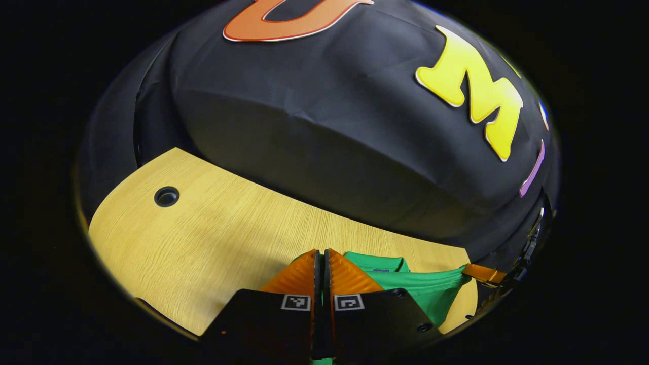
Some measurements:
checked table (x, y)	no checked table in view
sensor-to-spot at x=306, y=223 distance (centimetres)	29.2
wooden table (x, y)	x=213, y=243
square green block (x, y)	square green block not found
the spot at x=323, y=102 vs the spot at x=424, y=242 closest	spot at x=323, y=102
